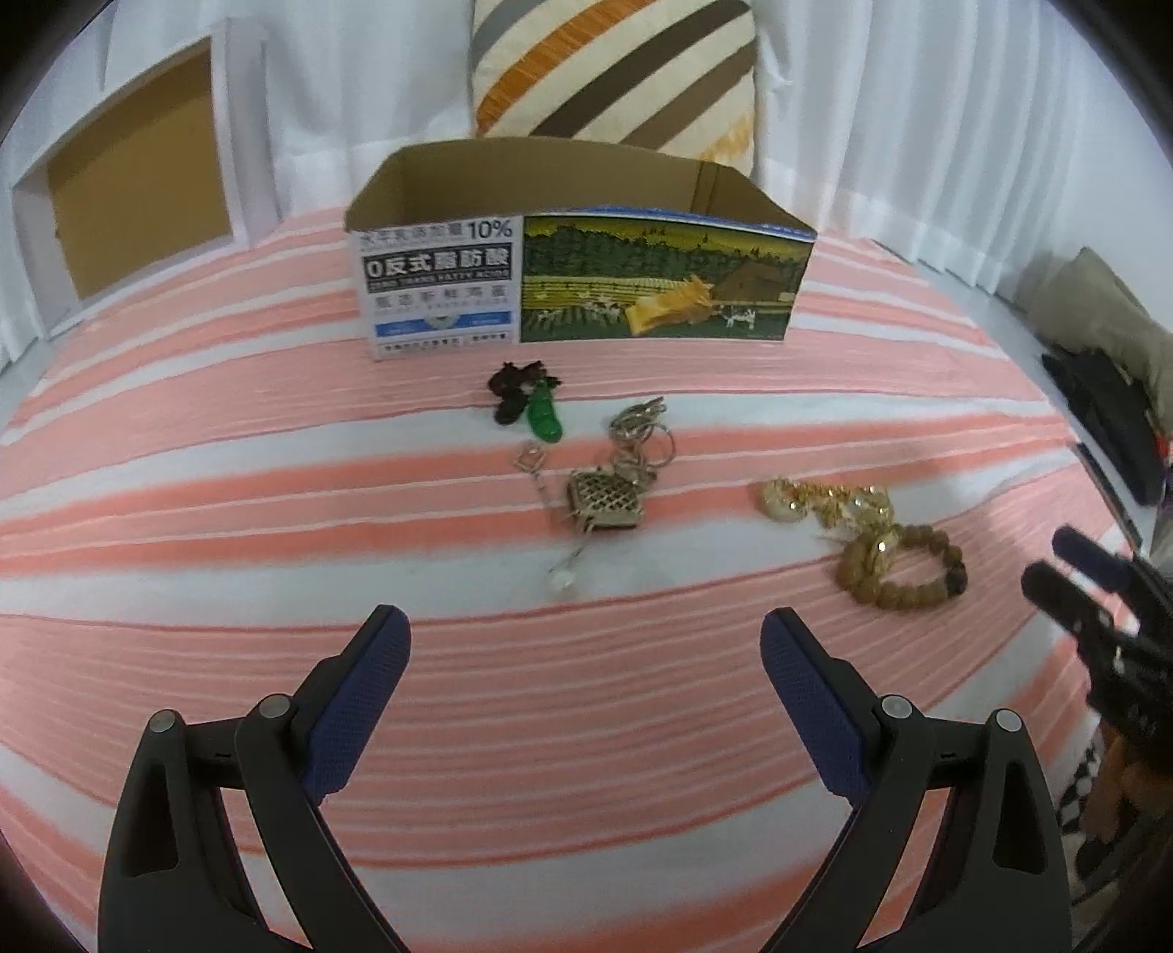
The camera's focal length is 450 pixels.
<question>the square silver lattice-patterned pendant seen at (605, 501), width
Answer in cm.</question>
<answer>Close to 2.7 centimeters.</answer>
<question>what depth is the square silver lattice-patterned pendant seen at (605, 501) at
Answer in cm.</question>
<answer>16.9 centimeters, roughly.</answer>
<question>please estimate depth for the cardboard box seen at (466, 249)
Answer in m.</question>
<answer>The cardboard box seen at (466, 249) sits about 0.199 meters away.</answer>
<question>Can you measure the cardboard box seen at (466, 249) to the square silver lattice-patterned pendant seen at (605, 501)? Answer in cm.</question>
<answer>I get 14.3 centimeters.</answer>
